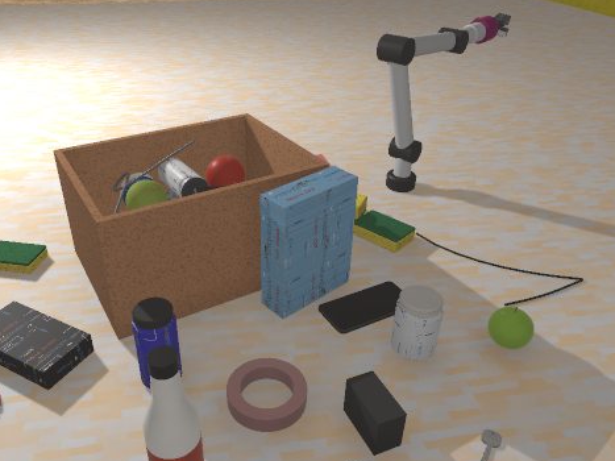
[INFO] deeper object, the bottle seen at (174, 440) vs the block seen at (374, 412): The block.
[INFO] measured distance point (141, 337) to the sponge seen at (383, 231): 570 mm.
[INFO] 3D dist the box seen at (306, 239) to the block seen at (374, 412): 298 mm.
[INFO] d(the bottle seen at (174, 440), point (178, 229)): 363 mm.
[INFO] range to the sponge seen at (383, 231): 1124 mm.
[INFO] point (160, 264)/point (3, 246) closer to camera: Point (160, 264).
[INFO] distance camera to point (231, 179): 986 mm.
